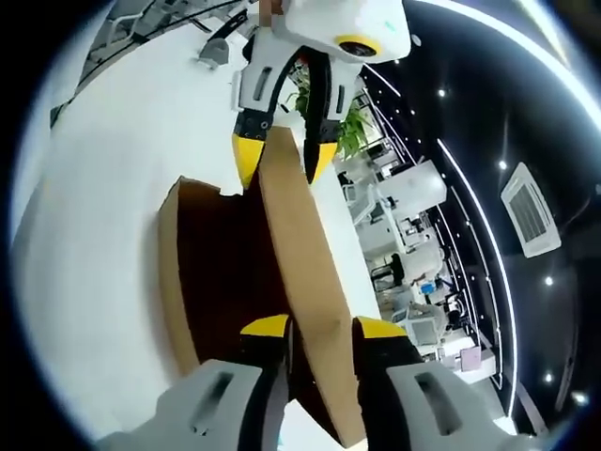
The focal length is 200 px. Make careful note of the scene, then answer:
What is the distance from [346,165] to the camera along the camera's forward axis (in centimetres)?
444.2

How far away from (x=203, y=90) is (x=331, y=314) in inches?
24.38

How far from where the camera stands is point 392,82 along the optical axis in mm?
3916

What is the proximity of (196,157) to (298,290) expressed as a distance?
35.5cm

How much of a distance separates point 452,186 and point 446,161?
0.673m

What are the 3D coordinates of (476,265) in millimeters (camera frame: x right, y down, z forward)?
(4015, 883, 3612)

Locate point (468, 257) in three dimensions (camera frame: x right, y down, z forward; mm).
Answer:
(3938, 721, 3900)

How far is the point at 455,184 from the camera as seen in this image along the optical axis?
3800mm

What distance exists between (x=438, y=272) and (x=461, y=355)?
5.374ft

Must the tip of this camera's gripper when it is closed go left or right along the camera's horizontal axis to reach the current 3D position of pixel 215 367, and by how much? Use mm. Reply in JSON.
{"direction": "left", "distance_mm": 47}

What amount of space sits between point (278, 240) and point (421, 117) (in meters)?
5.320

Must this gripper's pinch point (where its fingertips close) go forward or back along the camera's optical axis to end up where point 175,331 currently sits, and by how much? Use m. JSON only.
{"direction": "forward", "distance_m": 0.037}

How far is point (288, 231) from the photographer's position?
13.3cm

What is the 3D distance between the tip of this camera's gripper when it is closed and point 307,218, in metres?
0.067

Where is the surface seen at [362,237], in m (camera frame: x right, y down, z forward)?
(0.809, 0.127, 3.254)

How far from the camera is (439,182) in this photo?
439.8cm

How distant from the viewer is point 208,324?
229 millimetres

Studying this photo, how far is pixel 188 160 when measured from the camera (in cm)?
30.7

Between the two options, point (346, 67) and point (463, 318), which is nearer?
point (346, 67)

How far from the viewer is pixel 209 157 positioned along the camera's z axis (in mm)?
359

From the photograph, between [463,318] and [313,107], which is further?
[463,318]

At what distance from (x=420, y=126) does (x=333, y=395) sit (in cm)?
560.2

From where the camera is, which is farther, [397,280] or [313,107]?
[397,280]

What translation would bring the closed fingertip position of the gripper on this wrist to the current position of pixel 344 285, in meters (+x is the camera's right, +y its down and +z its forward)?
(0.094, 0.136, 0.532)

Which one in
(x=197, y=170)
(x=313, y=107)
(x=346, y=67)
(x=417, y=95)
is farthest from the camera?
(x=417, y=95)

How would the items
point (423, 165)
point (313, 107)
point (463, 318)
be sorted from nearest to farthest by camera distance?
1. point (313, 107)
2. point (463, 318)
3. point (423, 165)

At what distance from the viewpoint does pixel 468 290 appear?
367.1 centimetres
